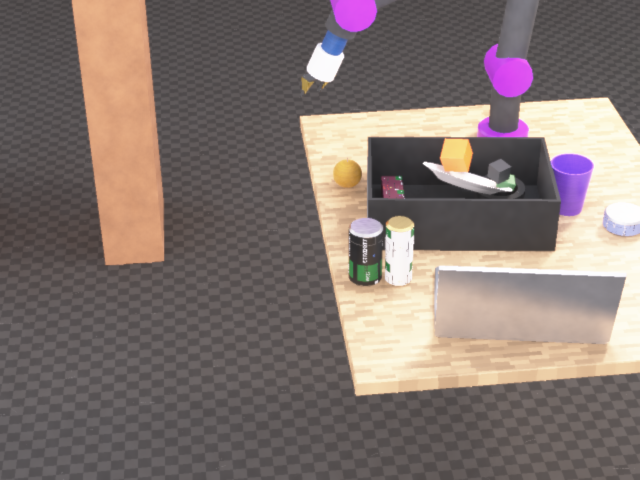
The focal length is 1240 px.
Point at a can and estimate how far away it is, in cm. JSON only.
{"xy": [622, 219], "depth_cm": 253.8}
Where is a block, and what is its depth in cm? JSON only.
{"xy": [456, 155], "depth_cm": 257.6}
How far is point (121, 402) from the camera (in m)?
3.294
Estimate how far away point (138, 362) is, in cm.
343.2
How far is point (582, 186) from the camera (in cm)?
256.8
